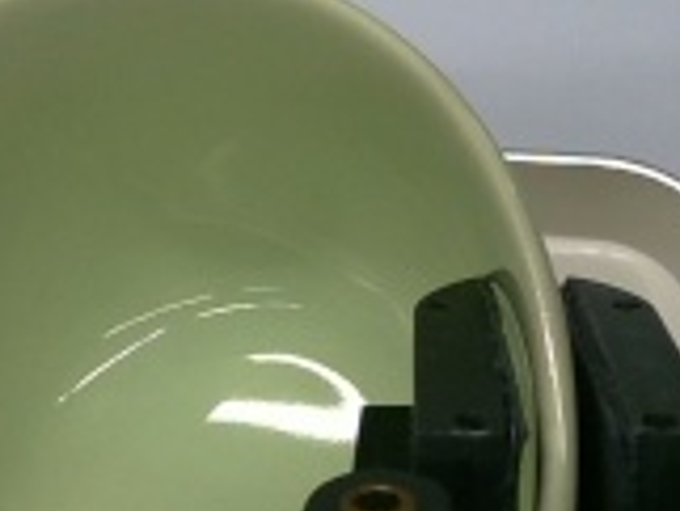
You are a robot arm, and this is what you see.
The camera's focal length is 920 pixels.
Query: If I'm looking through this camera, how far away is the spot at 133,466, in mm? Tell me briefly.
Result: Depth: 170 mm.
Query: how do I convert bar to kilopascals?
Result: Multiply the value in bar by 100 to get kilopascals.
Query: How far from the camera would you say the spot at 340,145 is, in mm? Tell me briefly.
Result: The spot at 340,145 sits about 138 mm away.
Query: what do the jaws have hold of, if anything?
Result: the rim of a green bowl
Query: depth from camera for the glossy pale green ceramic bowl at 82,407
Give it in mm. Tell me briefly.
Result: That's 176 mm.
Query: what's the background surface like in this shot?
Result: plain, pale bluish-grey surface
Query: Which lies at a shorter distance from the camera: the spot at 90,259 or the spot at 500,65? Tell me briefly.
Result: The spot at 90,259 is closer.
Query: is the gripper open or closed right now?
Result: It's mostly closed, with the jaws either side of a thin rim.
